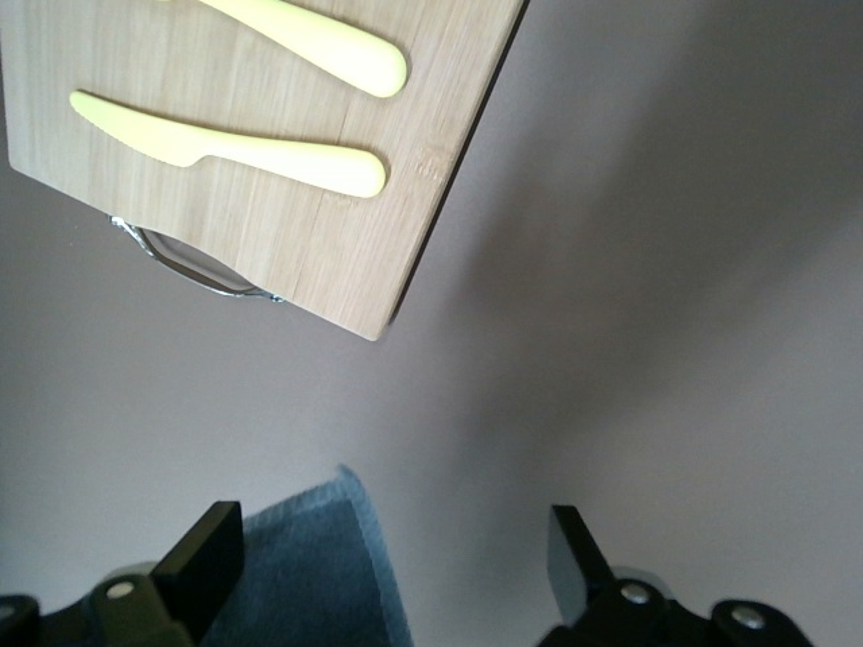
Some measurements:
What's the along-axis gap between the gripper tips and the wooden board at (331,252)? No need to be exact. Tell me briefly. -> 12 centimeters forward.
How much space is there between your fingertips and the cloth at (316,585)? No need to be exact. Tell me briefly. -> Looks like 3 centimeters.
how much sideways and how much vertical for the gripper to target the wooden board at (331,252)
No need to be exact. Tell me briefly. -> Slide 4 centimeters to the left and 8 centimeters up.
